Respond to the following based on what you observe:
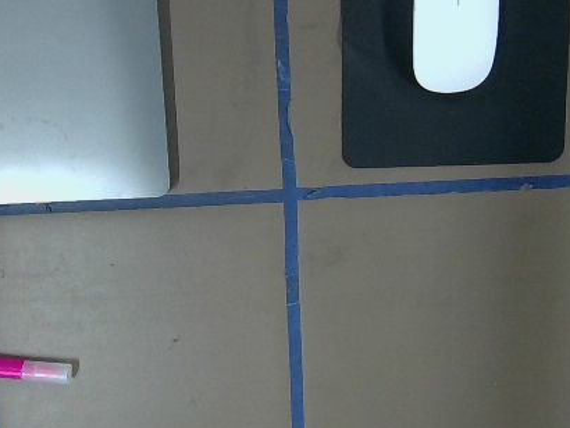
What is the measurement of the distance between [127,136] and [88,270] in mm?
107

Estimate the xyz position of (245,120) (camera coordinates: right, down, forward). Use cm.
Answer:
(-2.9, -6.9, 47.7)

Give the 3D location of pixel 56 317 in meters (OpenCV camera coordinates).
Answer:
(-0.177, 0.080, 0.492)

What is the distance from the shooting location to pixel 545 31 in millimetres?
477

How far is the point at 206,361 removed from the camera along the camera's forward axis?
19.75 inches

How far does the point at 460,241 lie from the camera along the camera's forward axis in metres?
0.50

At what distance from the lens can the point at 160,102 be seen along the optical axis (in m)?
0.47

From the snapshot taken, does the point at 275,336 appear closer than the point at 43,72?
No

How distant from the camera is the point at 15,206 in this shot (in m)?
0.48

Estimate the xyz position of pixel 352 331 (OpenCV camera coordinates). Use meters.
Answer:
(0.053, 0.092, 0.503)

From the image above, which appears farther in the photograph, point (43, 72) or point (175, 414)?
point (175, 414)

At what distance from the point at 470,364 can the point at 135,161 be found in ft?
0.99

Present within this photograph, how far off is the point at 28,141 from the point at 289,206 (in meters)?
0.20

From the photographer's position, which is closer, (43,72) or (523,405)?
(43,72)

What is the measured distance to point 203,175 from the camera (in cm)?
48.1

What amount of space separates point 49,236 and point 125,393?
0.14 metres

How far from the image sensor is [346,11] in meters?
0.47

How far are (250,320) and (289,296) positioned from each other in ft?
0.12

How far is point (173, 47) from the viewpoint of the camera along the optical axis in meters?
0.47

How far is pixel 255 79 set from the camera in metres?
0.47

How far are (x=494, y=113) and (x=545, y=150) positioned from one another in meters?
0.05
